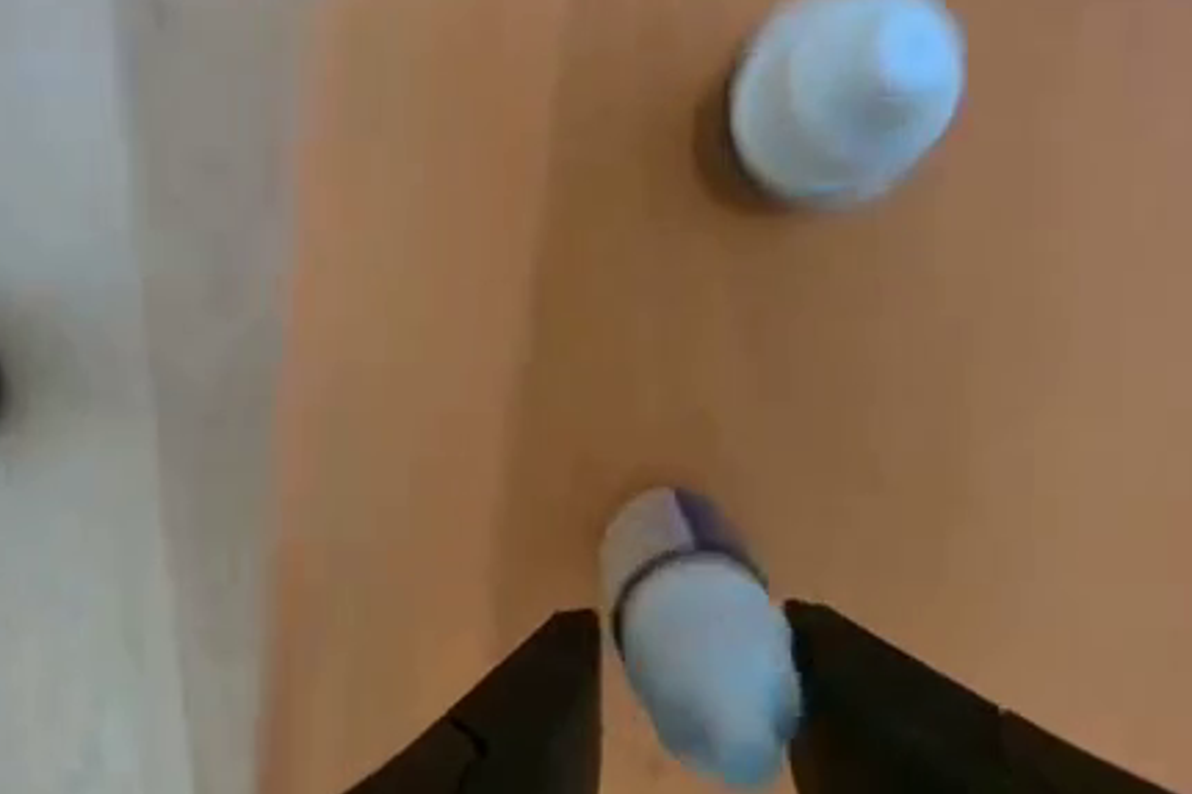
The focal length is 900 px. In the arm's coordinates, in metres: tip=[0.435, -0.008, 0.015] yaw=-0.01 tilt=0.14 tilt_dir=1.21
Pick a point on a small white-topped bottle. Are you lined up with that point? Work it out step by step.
Small white-topped bottle: at (695, 637)
Spot straight below the gripper: (682, 628)
Gap right in the image ≈ -0.001 m
Gap up in the image ≈ 0.007 m
Image right, in the arm's axes = (cos(yaw), sin(yaw)) = (cos(-0.01), sin(-0.01)) = (1.000, -0.010)
Image up, in the arm's axes = (-sin(yaw), cos(yaw)) = (0.010, 1.000)
Move = gap right × image right + gap up × image up = -0.001 × (1.000, -0.010) + 0.007 × (0.010, 1.000) = (-0.001, 0.007) m
Target = tip + move = (0.435, -0.008) + (-0.001, 0.007) = (0.434, -0.001) m
Length of the move = √((-0.001)² + 0.007²) = 0.007 m
Lined up (within 0.02 m)? 0.007 < 0.02, so yes
